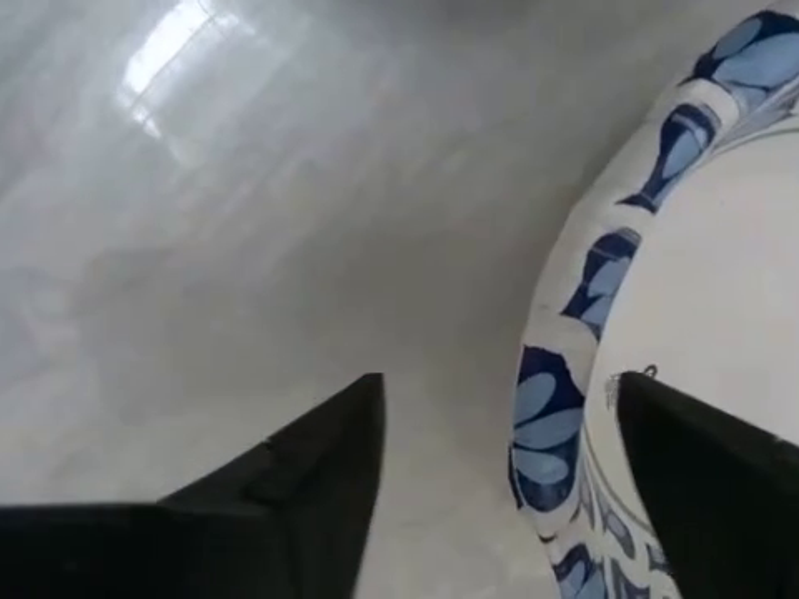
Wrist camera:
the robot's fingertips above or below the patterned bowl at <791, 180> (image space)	below
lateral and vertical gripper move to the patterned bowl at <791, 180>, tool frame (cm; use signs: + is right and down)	[8.2, -3.7]
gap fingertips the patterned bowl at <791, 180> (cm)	10.5
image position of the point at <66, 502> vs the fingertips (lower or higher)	lower
